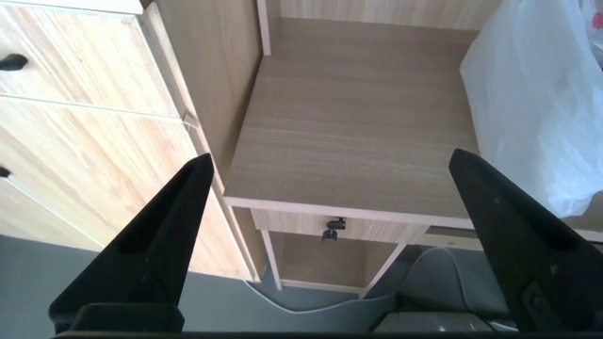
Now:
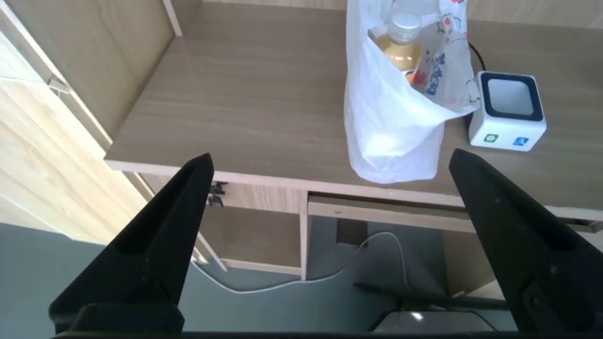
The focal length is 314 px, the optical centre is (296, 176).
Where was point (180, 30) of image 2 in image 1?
[269, 49]
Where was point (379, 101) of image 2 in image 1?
[590, 148]
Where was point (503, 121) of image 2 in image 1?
out of view
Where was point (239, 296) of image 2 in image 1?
[294, 316]
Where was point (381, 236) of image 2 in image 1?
[434, 252]
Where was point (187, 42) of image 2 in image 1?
[276, 62]
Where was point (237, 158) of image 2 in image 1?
[367, 194]
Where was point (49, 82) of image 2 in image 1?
[184, 117]
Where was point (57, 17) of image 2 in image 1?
[197, 48]
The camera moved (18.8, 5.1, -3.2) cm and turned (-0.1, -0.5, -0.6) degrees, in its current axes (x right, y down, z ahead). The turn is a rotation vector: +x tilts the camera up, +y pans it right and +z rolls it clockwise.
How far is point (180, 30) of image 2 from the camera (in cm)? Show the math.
Same point in image 1: (269, 49)
Lens distortion: small
Without the rotation = (269, 49) rotated by (0.1, 0.5, 0.6) degrees = (273, 48)
Shift in x = 273 − 180 = 93 px
Pixels from centre = 273 − 296 = -23 px
Depth = (focal length × move right − pixels from centre × move ahead) / shift = (314 × 18.8 − (-23) × (-3.2)) / 93 = (5903.2 − 73.6) / 93 = 5829.6 / 93 = 62.7 cm
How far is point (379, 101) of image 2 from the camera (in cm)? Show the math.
Same point in image 1: (590, 148)
Lens distortion: too large to triangulate
Depth ≈ 31.0 cm
